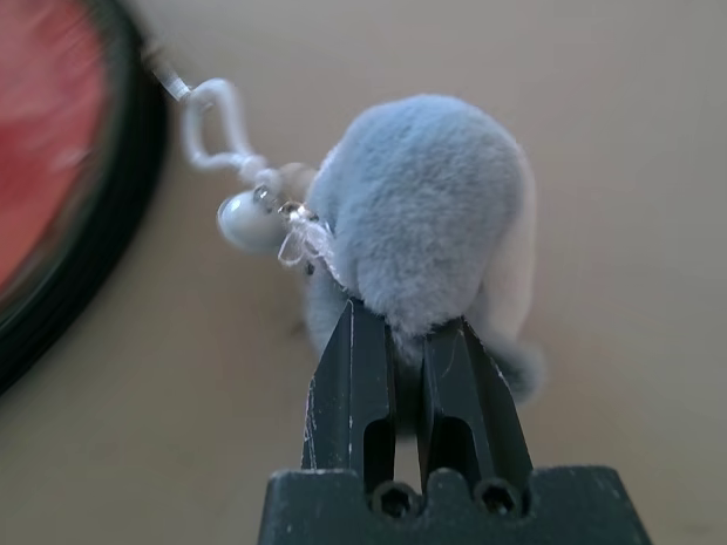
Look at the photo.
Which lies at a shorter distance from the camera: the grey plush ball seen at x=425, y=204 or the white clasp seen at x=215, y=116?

the grey plush ball

